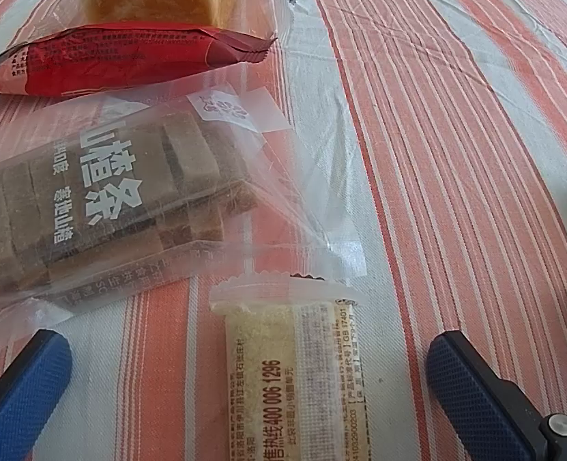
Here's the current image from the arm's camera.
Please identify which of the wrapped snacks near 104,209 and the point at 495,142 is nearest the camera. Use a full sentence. Of the wrapped snacks near 104,209 and the point at 495,142, nearest the camera position is the wrapped snacks near 104,209.
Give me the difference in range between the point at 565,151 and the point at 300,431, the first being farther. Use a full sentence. The additional distance from the camera to the point at 565,151, beyond the point at 300,431, is 8.5 cm.
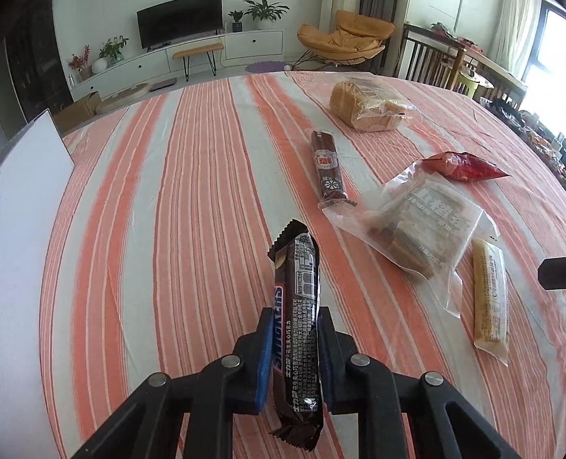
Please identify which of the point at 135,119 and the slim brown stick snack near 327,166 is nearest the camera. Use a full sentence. Of the point at 135,119 and the slim brown stick snack near 327,166, nearest the camera position is the slim brown stick snack near 327,166.
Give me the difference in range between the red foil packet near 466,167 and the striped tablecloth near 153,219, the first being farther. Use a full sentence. The additional distance from the camera to the red foil packet near 466,167, beyond the striped tablecloth near 153,219, is 2.8 cm.
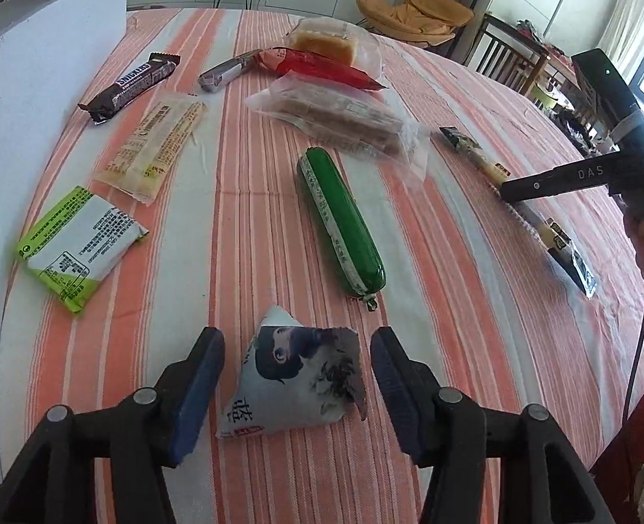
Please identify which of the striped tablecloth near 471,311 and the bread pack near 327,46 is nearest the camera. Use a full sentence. Of the striped tablecloth near 471,311 and the bread pack near 327,46, nearest the camera position is the striped tablecloth.
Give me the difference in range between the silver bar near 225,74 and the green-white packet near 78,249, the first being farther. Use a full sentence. The additional distance from the camera to the silver bar near 225,74, beyond the green-white packet near 78,249, is 11.0 cm.
